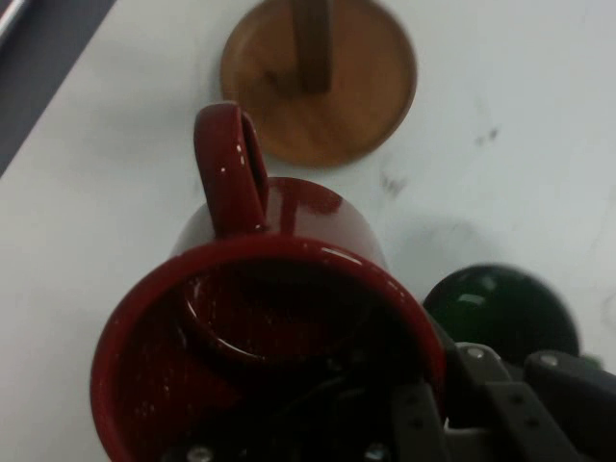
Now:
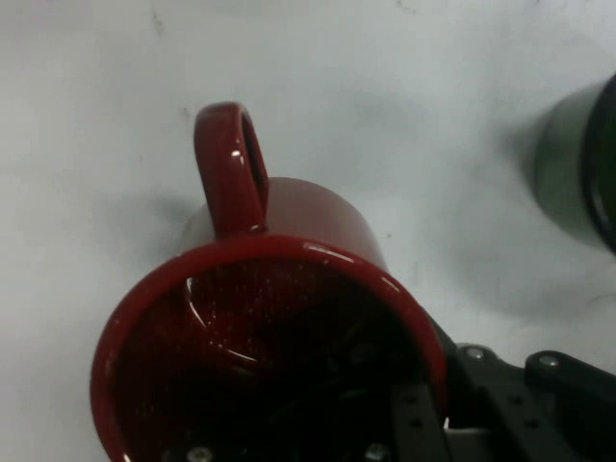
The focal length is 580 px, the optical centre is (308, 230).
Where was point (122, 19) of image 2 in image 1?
[178, 175]
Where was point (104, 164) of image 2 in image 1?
[134, 259]
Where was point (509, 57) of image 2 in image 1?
[409, 259]
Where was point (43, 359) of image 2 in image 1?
[39, 384]
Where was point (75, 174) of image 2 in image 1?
[112, 261]
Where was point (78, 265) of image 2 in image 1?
[90, 322]
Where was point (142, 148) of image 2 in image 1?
[163, 255]
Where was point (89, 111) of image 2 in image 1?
[136, 223]
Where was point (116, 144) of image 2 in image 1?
[147, 249]
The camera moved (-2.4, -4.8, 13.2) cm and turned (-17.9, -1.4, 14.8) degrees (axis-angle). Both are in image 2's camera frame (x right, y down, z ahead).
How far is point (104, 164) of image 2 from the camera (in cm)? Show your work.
Match in image 1: (134, 259)
Lens distortion: small
With the camera's turn undone = (134, 259) rotated by (17.9, 1.4, -14.8) degrees = (135, 120)
Disparity in y = 120 - 164 = -44 px
Pixels from centre = 120 - 230 = -110 px
Depth = (focal length × move down - pixels from centre × move ahead) / disparity = (580 × (-4.8) - (-110) × 13.2) / (-44) = (-2784 - (-1452)) / (-44) = -1332 / (-44) = 30.3 cm
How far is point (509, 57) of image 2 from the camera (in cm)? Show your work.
Match in image 1: (409, 259)
Lens distortion: small
With the camera's turn undone = (409, 259) rotated by (17.9, 1.4, -14.8) degrees = (408, 45)
Disparity in x = 408 - 509 = -101 px
Pixels from centre = 408 - 308 = 100 px
Depth = (focal length × move right - pixels from centre × move ahead) / disparity = (580 × (-2.4) - 100 × 13.2) / (-101) = (-1392 - 1320) / (-101) = -2712 / (-101) = 26.9 cm
